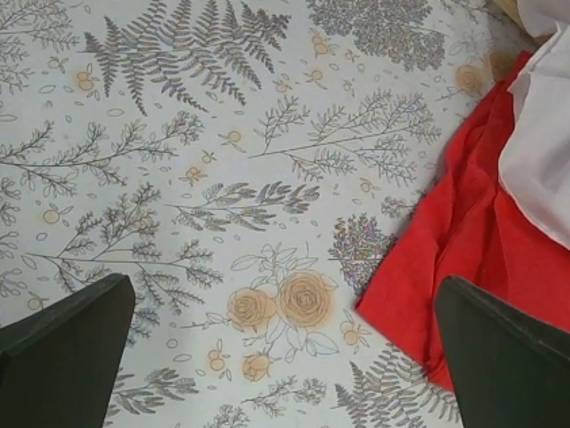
What's the distance from my viewpoint to pixel x=374, y=400? A rough figure will do. Answer in a sentence.
Answer: It's about 37 centimetres away.
Pixel x=428, y=262 nearer to the lens than pixel x=127, y=425? Reply YES or NO.
Answer: NO
Find how much deeper pixel x=446, y=107 is than pixel x=271, y=194 in this image. A rough figure will do. Tell me briefly.
Answer: Close to 7 centimetres.
how far away is pixel x=309, y=386 from the camera in this shot
A rough figure will do. Answer in a sentence.
Answer: I'd say 36 centimetres.
depth from camera for pixel x=442, y=245
A rough figure will do. Tell me briefly.
Answer: Close to 41 centimetres.
Report the point-to-point distance between pixel x=309, y=386 and pixel x=271, y=194. A rough figure will do. Tell me briefly.
Answer: About 14 centimetres apart.
